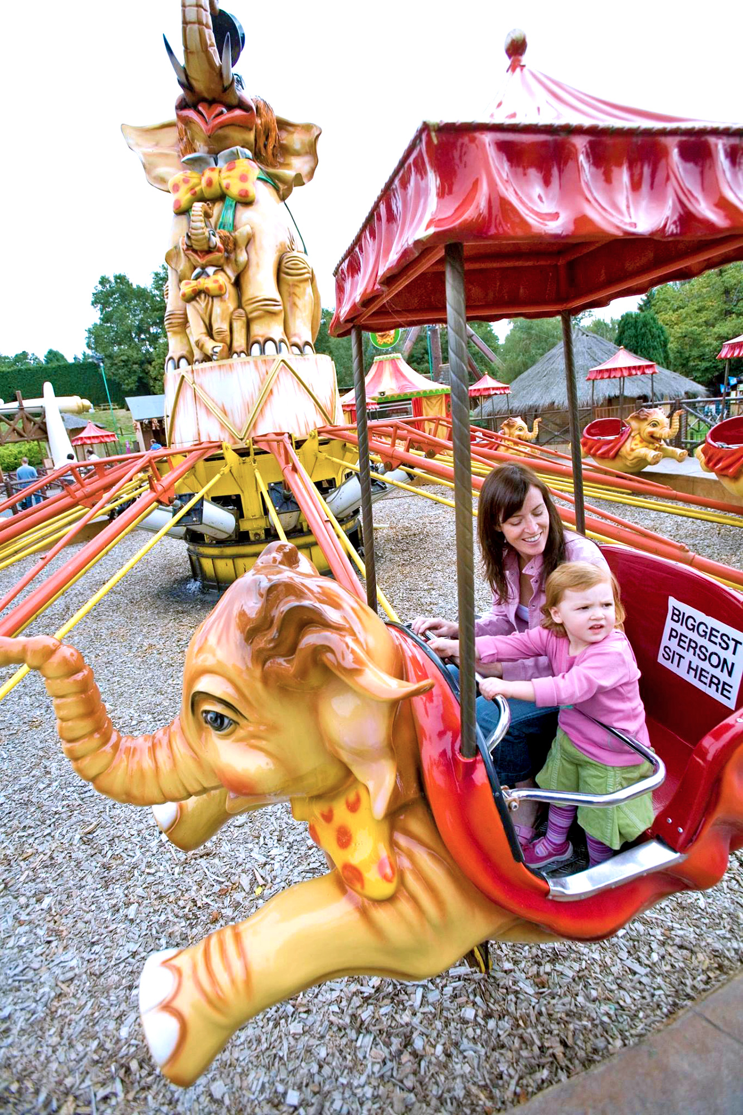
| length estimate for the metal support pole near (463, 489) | 1.2 m |
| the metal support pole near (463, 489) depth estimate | 1.6 m |
